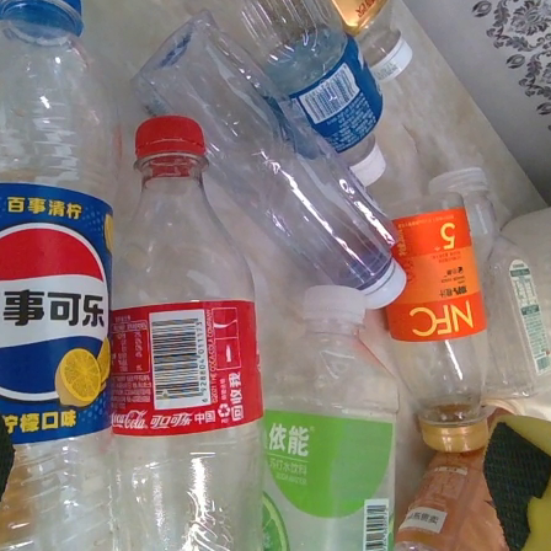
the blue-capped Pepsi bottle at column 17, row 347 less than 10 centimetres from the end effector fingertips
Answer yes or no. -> Yes.
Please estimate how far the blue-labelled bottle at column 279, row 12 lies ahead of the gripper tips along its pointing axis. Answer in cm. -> Approx. 19.2 centimetres.
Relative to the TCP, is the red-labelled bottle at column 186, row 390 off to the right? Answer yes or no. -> No.
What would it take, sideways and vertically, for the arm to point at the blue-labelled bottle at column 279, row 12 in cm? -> 1.6 centimetres to the right, 7.7 centimetres up.
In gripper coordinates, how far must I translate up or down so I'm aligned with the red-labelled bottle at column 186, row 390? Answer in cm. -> 4.3 centimetres down.
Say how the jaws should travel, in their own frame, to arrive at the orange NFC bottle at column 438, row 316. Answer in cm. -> 11.3 centimetres to the right, 8.2 centimetres down, 17.2 centimetres forward.
